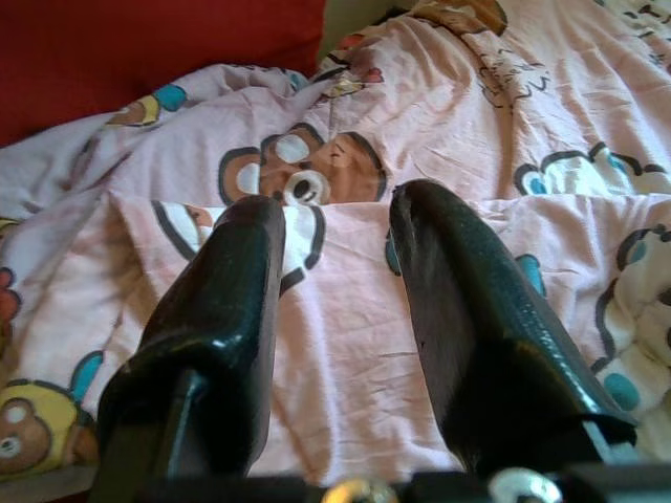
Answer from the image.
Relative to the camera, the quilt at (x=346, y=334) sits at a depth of 32.9 centimeters.
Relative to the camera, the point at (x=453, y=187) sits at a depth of 45.3 centimeters.
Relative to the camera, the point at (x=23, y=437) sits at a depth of 26.6 centimeters.
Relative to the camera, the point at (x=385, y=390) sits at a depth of 31.4 centimeters.
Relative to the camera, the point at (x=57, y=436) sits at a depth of 27.1 centimeters.
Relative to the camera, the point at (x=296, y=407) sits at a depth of 30.1 centimeters.
